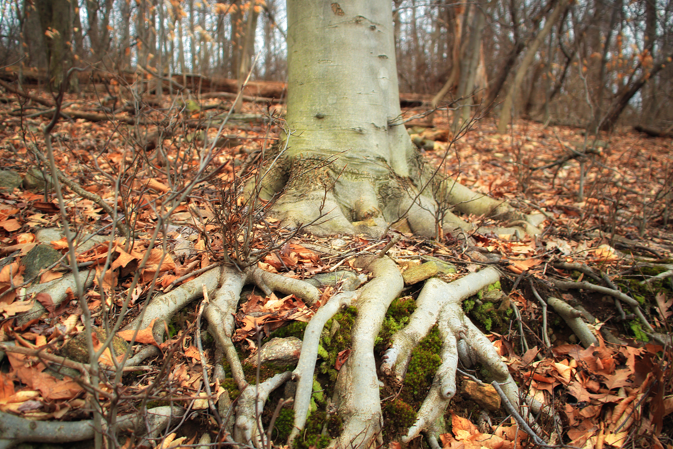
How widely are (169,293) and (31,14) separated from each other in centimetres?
1243

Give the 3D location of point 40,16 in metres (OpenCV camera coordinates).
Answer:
(-6.91, -4.86, 8.68)

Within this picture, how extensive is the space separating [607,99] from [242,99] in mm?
13019

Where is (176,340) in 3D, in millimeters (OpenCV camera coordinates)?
(-839, 611, 1954)

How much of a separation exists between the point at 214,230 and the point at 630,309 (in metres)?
3.26

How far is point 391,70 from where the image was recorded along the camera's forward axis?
12.1 ft

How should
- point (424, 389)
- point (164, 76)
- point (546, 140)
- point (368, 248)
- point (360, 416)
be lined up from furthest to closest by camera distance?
point (546, 140), point (164, 76), point (368, 248), point (424, 389), point (360, 416)

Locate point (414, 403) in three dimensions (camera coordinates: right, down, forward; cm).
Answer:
(43, 98, 203)

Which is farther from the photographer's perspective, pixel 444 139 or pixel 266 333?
pixel 444 139

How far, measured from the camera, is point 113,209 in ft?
7.74

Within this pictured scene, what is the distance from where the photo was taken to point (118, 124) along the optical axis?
3001 mm

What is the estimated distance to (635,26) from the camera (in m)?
10.6

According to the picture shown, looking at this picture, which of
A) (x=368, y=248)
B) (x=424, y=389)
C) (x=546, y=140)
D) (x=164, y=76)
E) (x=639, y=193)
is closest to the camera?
(x=424, y=389)

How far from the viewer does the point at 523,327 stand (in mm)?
2702

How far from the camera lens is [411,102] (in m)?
10.7

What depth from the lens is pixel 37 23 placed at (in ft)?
35.4

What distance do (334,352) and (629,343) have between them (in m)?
2.29

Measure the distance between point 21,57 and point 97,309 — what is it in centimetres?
316

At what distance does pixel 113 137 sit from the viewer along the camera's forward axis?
428cm

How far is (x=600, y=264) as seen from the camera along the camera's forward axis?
10.6ft

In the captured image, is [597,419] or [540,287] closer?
[597,419]

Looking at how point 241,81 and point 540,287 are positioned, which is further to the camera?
point 241,81

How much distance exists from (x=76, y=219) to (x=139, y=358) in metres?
1.67
